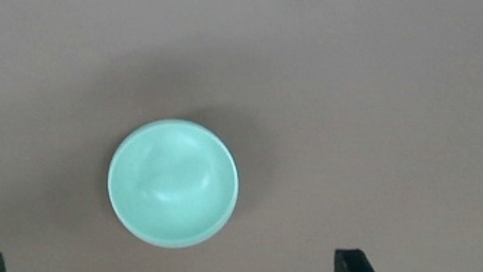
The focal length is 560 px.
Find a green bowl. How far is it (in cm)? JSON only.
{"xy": [173, 182], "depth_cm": 62.0}
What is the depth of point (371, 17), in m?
0.61
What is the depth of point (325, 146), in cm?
62.4
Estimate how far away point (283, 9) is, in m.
0.60
